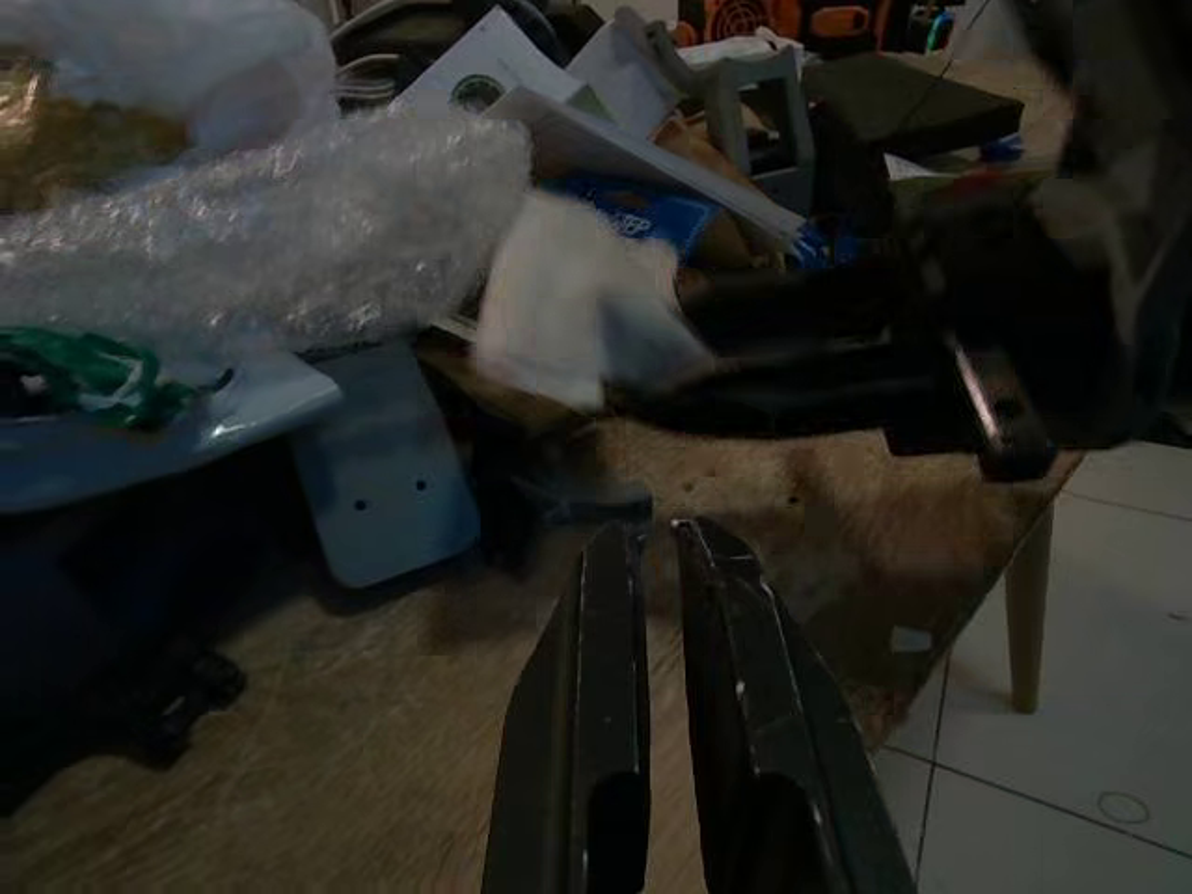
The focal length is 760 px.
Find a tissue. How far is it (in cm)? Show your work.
Location: (559, 308)
Endpoints: (488, 276), (711, 350)
Size in pixels = √((711 - 488)² + (350 - 276)²) = 235 px
Actual size ≈ 5.8 cm
Depth = focal length × actual size / size in pixels = 760 × 5.8 / 235 = 18.8 cm
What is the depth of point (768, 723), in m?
0.068
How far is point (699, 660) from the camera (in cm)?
8.6
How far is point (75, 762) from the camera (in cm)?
21.7
